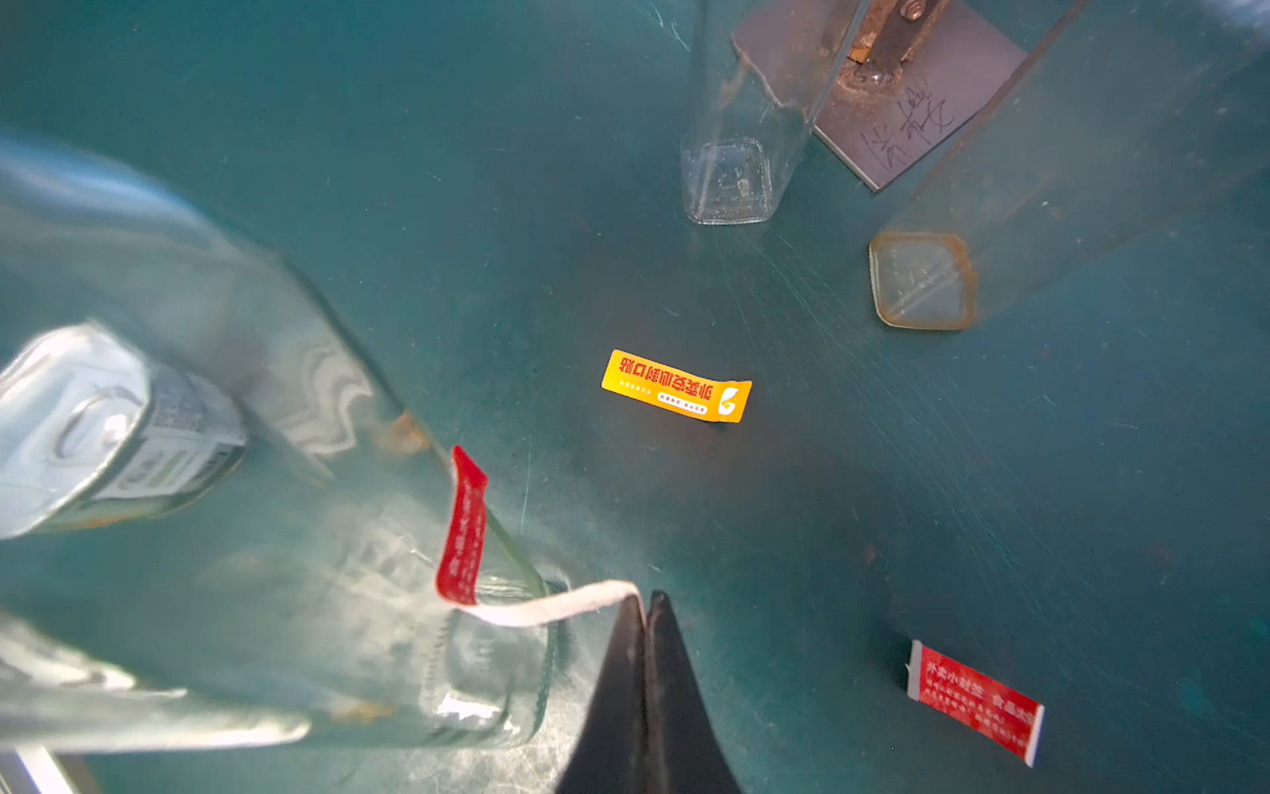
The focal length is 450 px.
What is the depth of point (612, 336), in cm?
24.8
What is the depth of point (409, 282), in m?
0.26
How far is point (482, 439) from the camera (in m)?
0.23
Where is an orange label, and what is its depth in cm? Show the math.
Location: (712, 401)
Endpoints: (605, 372), (744, 405)
Apparent size = √((744 - 605)² + (405 - 372)²) = 143 px
True size ≈ 7.5 cm
Depth = focal length · true size / apparent size = 450 · 7.5 / 143 = 23.6 cm
